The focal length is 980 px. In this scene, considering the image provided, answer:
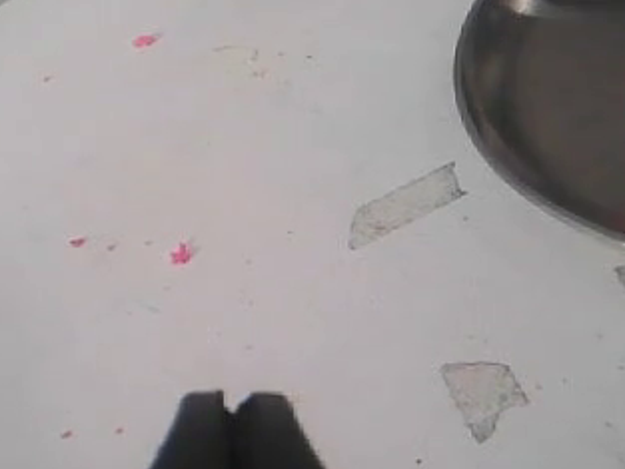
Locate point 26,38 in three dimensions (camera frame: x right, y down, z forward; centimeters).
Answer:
(-17.5, -12.0, 58.8)

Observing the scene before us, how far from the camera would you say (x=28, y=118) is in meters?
0.520

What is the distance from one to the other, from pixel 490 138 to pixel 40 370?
0.196m

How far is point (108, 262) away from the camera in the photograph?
415mm

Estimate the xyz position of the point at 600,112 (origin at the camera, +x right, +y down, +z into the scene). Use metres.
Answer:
(0.109, -0.047, 0.387)

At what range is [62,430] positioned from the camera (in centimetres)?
35.7

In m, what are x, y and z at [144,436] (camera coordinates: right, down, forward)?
(-0.059, 0.071, 0.344)

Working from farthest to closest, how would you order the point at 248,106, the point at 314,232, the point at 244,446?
the point at 248,106, the point at 314,232, the point at 244,446

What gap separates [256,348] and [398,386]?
57 millimetres

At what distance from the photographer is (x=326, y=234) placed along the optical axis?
0.390m

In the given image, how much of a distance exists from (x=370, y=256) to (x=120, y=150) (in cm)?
15.9

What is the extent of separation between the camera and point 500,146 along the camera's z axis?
1.235 ft

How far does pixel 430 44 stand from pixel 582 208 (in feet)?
0.453

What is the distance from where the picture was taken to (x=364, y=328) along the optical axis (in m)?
0.350

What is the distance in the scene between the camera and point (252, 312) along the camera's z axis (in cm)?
37.1

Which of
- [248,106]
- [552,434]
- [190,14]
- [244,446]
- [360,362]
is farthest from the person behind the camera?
[190,14]

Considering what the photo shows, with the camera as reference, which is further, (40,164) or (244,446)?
(40,164)

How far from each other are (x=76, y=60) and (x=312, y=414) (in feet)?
0.983

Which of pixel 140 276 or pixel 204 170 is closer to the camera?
pixel 140 276

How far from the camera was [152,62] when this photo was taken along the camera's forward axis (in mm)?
520

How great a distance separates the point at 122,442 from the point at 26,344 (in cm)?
7.6

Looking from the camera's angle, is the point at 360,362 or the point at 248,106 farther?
the point at 248,106

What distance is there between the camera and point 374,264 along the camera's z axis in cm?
37.1
